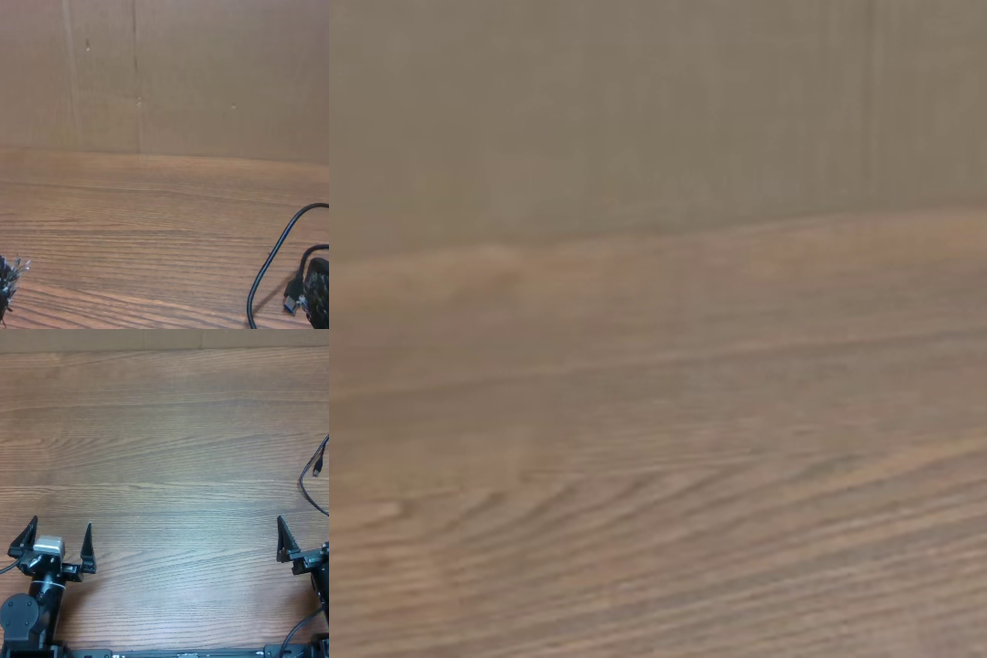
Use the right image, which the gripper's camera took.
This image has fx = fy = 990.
Guess how far the brown wall at pixel <387, 1> is from the lens. I need it in centimetres. Number only.
=> 55.6
Which is nearer to the camera, would you say: the surface at <436, 483> or the surface at <760, 140>?
=> surface at <436, 483>
Of the two, the surface at <943, 98> and the surface at <925, 499>, which one is farther back?
=> surface at <943, 98>
Depth to the surface at <781, 125>, please. I need it in centimetres. Number only.
=> 59.9
